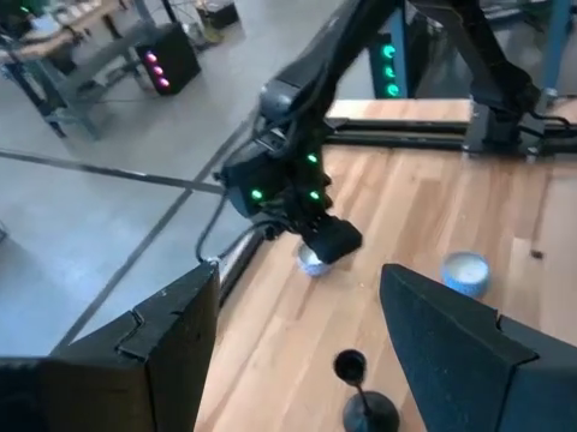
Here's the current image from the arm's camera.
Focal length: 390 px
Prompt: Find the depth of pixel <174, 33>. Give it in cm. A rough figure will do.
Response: About 352cm

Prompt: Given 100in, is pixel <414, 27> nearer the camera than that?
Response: Yes

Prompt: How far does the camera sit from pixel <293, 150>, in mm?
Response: About 449mm

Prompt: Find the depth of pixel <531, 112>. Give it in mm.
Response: About 748mm

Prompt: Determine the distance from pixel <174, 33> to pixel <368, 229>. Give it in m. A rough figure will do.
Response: About 3.49m

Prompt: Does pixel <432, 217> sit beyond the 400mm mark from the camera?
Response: Yes

